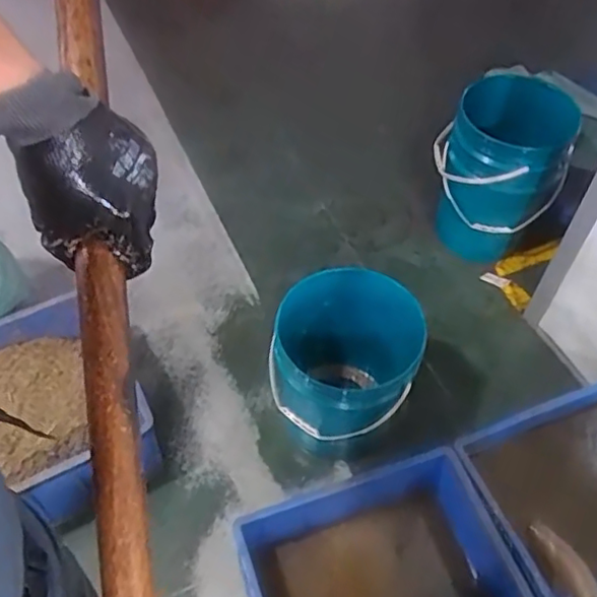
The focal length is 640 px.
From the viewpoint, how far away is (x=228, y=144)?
2.139 m

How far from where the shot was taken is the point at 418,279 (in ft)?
6.057

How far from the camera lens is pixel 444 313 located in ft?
5.929

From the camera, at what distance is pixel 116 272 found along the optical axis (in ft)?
1.455

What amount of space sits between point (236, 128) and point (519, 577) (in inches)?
63.13

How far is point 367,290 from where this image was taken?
133.1 centimetres

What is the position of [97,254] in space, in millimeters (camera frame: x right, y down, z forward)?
(-138, -30, 439)

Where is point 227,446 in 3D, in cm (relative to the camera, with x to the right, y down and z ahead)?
(-16.2, 34.0, 147.0)

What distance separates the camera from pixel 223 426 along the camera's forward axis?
150.0 cm

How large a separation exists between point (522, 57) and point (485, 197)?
1078 mm

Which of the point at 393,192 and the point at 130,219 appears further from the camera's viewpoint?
the point at 393,192

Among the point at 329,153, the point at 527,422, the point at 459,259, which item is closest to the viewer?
the point at 527,422

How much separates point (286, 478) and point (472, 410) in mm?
446

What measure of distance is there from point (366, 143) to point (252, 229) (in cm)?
43.4

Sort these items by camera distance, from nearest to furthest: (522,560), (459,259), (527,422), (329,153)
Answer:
(522,560)
(527,422)
(459,259)
(329,153)

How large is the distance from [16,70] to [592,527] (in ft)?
5.402

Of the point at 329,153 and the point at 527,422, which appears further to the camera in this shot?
the point at 329,153

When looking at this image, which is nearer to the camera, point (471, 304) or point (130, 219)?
point (130, 219)

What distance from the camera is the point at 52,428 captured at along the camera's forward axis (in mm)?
1283

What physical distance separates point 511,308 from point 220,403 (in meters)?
0.837

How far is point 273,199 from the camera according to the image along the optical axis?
6.513 ft

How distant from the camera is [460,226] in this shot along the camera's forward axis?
1715 mm

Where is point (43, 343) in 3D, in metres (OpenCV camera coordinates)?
(-0.571, 0.101, 1.427)
